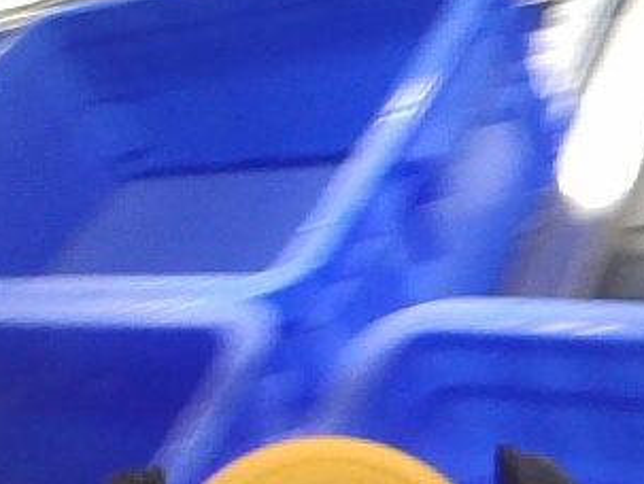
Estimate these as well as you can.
Distance of pixel <521, 219> from the lens? Give it in millimetres. Answer in JSON. -> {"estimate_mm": 619}
camera distance: pixel <513, 455> less than pixel <398, 342>? Answer in JSON. -> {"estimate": true}
checking depth order, pixel <511, 198> or pixel <94, 332> nearer the camera? Answer in JSON. -> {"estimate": "pixel <94, 332>"}
Would pixel <540, 255> be more than 1300 millimetres from the camera in this shot? Answer in JSON. -> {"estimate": false}
Give me the depth of pixel <451, 289>. Give it in millimetres. Answer in JSON. -> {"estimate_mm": 545}
